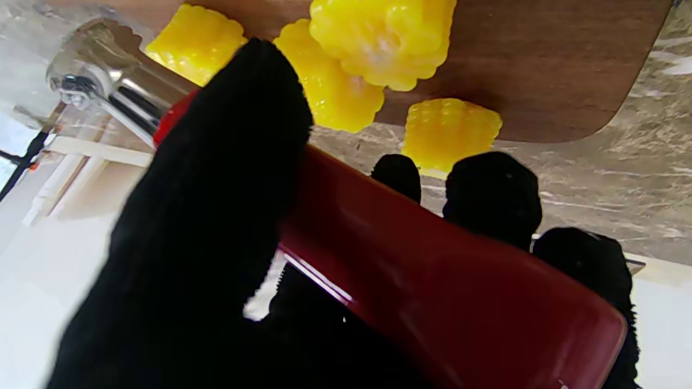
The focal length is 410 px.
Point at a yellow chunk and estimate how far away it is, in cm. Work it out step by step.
Location: (345, 101)
Opposite edges: (276, 38), (369, 124)
Size in pixels = √((369 - 276)² + (124 - 38)²) = 127 px
Actual size ≈ 5.3 cm
Depth = focal length · actual size / size in pixels = 410 · 5.3 / 127 = 17.1 cm
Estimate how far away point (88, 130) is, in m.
0.711
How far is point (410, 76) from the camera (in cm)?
14.5
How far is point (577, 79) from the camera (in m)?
0.167
